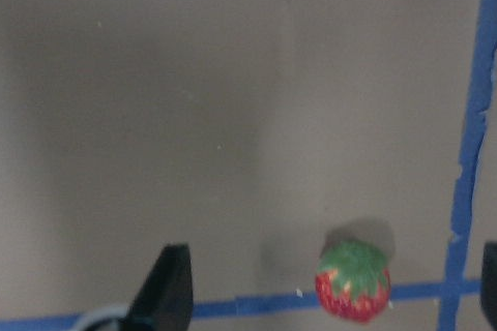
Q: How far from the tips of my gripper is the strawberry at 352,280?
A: My estimate: 0.037 m.
